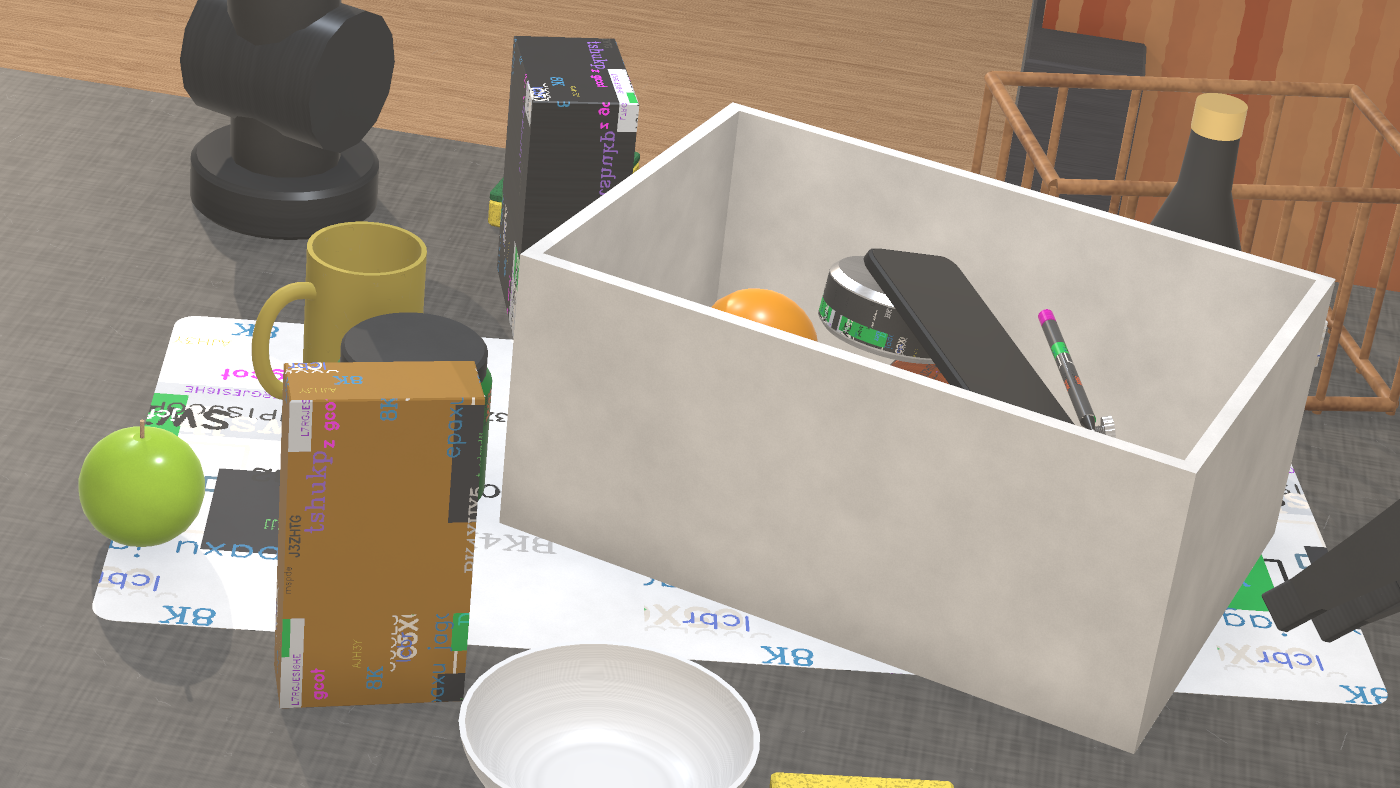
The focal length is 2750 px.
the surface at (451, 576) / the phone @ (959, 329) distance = 0.33m
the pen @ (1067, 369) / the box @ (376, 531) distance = 0.40m
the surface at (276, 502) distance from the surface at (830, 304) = 0.33m
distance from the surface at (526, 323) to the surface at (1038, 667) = 0.33m
